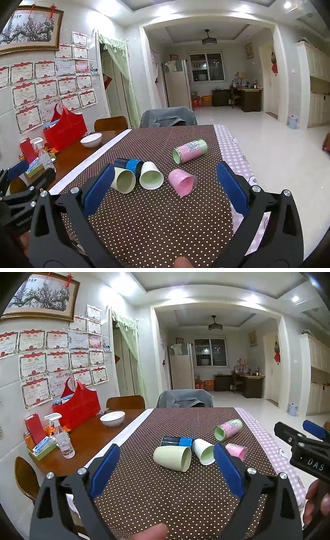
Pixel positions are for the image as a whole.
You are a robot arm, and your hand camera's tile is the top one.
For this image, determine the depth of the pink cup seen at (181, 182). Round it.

~33 cm

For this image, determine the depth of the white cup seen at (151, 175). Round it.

~37 cm

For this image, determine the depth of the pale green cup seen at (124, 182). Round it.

~38 cm

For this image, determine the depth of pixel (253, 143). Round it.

~175 cm

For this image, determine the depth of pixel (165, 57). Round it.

~403 cm

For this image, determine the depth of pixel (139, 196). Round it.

~34 cm

